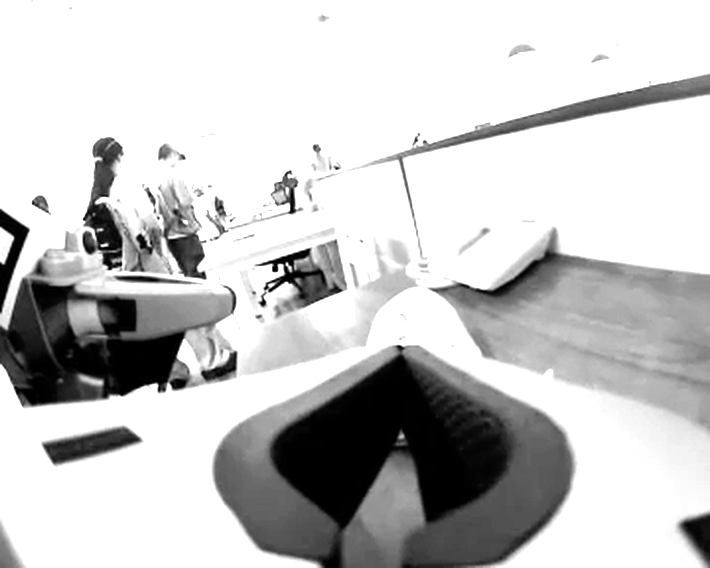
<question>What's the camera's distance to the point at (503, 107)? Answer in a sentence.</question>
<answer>It's about 13.5 feet away.</answer>
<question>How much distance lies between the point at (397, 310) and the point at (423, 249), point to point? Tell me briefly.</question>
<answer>Looks like 2.2 feet.</answer>
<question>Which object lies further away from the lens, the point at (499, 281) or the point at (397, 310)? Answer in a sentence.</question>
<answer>It would be the point at (499, 281).</answer>
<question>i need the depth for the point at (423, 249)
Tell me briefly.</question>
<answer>Roughly 3.3 feet.</answer>
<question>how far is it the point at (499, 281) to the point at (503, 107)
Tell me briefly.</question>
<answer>~17.4 feet</answer>
